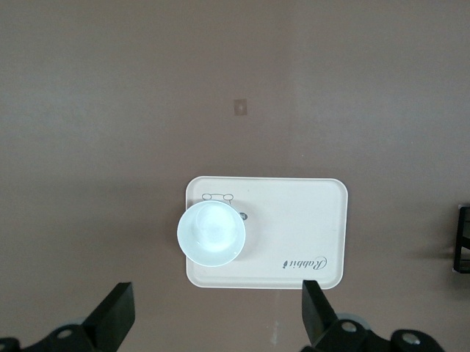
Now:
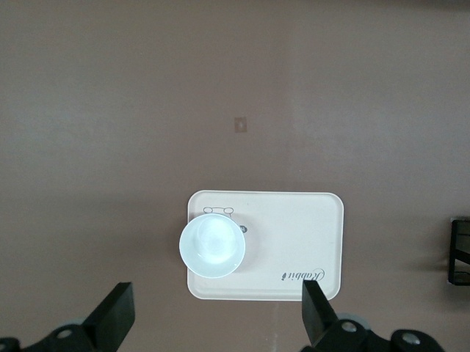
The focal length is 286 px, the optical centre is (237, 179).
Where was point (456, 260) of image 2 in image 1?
[462, 248]
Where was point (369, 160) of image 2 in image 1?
[375, 144]
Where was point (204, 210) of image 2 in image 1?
[203, 196]
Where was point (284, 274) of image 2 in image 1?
[285, 262]
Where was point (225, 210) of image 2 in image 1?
[224, 197]
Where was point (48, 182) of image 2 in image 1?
[40, 169]
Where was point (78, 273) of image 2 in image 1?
[74, 261]
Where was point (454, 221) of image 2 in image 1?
[462, 208]
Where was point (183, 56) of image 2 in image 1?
[179, 33]
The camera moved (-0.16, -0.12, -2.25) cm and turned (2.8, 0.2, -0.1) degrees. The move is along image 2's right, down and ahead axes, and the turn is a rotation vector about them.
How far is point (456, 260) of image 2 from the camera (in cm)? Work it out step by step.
Match in image 1: (462, 248)
Lens distortion: small
Without the rotation = (462, 248) rotated by (-2.8, -0.2, 0.1) degrees = (463, 263)
Disparity in x = 463 - 456 = 7 px, too small to triangulate
Depth by eye: about 56.6 cm
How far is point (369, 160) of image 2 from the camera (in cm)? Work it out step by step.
Match in image 1: (375, 144)
Lens distortion: small
Without the rotation = (375, 144) rotated by (-2.8, -0.2, 0.1) degrees = (373, 158)
Disparity in x = 373 - 369 = 4 px, too small to triangulate
Depth by eye: about 56.0 cm
